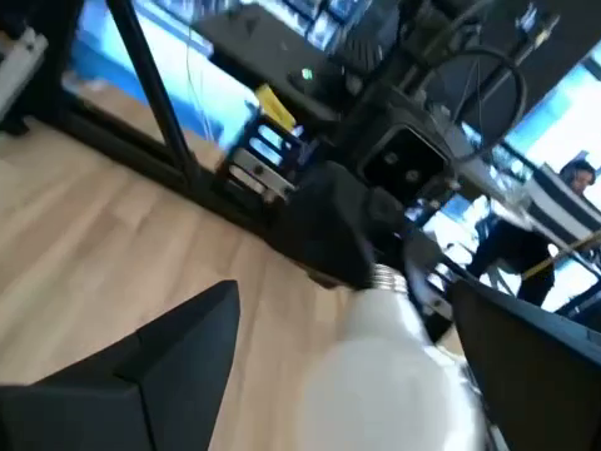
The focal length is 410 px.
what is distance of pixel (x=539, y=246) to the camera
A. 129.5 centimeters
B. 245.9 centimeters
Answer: B.
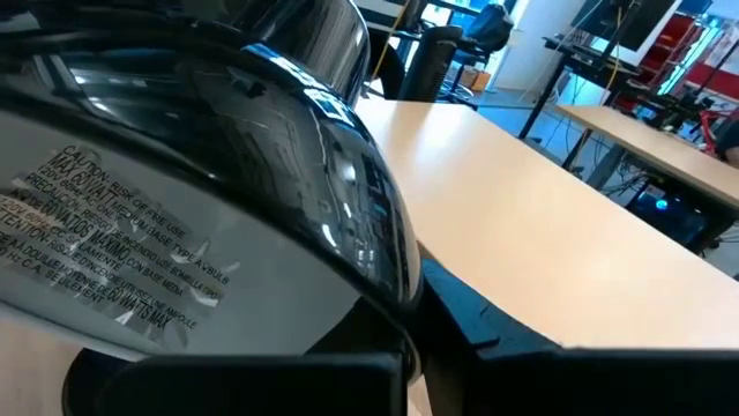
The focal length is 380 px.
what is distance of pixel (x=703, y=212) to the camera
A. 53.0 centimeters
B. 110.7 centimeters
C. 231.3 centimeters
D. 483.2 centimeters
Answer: C.
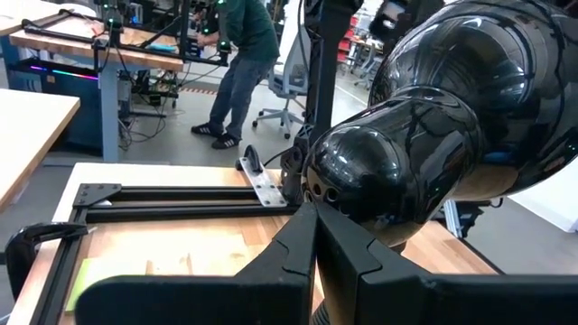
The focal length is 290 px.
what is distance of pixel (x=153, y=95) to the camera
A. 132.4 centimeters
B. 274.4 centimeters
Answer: B.
